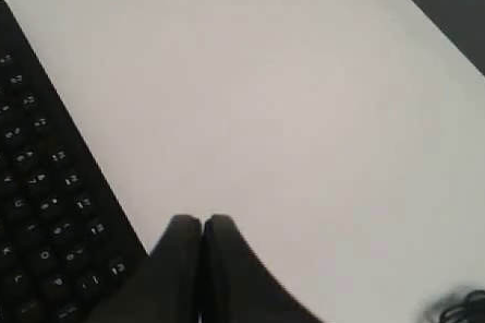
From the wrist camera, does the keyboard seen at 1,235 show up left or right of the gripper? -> Confirmed: left.
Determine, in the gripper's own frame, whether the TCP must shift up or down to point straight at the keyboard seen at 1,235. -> Move down.
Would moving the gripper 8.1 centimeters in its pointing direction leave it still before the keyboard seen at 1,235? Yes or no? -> yes
